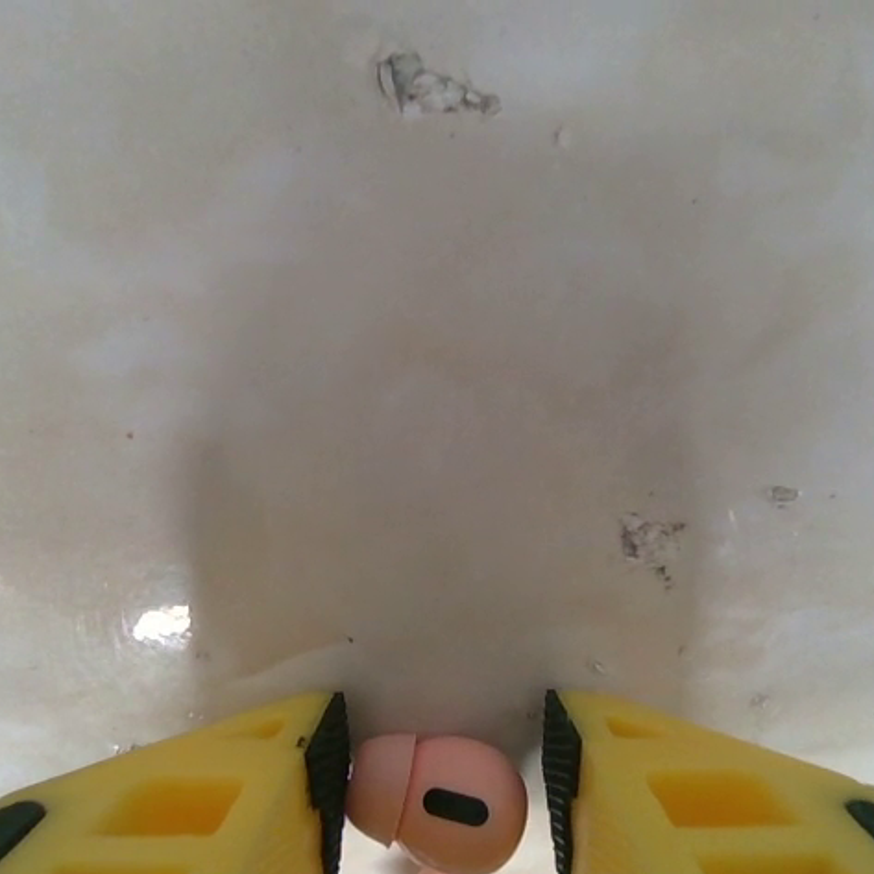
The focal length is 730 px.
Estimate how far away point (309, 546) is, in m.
0.084
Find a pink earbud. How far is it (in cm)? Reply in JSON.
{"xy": [446, 795], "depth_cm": 8.7}
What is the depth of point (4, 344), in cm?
7.6
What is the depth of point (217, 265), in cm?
7.4
